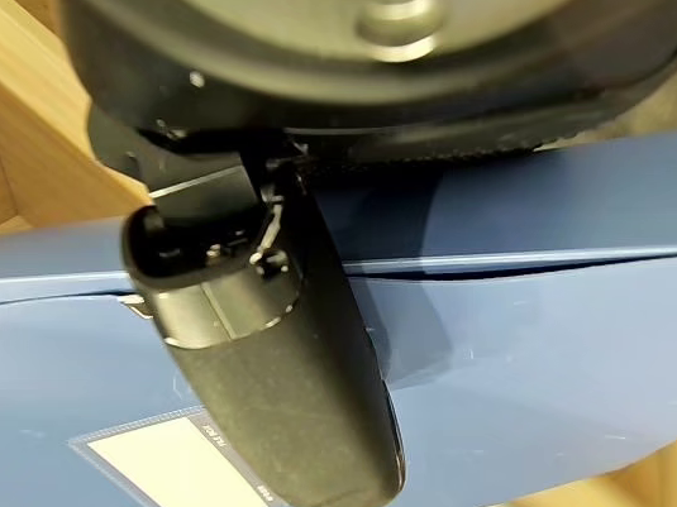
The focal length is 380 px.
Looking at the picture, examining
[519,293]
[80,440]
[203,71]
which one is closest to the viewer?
[203,71]

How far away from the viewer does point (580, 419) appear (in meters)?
0.108

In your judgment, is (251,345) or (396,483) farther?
(396,483)

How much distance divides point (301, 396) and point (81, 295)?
0.182 feet

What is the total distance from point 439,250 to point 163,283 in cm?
5.2

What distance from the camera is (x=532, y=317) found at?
84 millimetres

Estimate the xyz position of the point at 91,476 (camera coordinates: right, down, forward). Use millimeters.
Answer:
(-78, 71, 121)

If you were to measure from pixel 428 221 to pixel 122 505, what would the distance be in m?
0.143

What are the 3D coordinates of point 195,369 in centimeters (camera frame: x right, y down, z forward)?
(-2.3, 1.9, 6.3)

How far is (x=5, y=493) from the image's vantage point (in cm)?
12.2

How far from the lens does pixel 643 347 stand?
0.296ft

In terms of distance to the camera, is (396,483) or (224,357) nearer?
(224,357)

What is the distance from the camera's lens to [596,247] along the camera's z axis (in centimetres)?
7.6

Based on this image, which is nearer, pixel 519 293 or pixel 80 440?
pixel 519 293

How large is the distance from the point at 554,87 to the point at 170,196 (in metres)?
0.058

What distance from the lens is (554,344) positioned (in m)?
0.089

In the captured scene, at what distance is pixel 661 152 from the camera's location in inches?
3.45

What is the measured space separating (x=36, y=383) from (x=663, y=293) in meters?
0.153

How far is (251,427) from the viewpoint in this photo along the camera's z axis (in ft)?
0.228

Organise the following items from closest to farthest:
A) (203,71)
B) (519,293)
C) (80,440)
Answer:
(203,71), (519,293), (80,440)

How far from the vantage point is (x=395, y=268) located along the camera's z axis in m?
0.081

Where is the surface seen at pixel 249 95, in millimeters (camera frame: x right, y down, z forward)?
(-11, -20, 51)

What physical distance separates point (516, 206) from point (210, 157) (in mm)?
63
